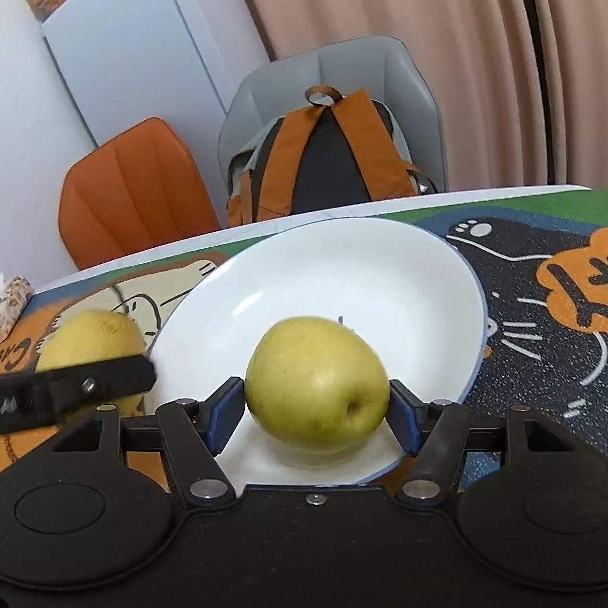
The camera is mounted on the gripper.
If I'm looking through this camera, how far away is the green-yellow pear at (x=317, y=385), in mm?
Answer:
113 mm
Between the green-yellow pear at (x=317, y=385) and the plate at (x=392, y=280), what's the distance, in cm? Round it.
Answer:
13 cm
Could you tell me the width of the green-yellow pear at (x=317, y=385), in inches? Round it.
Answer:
2 in
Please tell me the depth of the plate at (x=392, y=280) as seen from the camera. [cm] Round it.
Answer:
23 cm
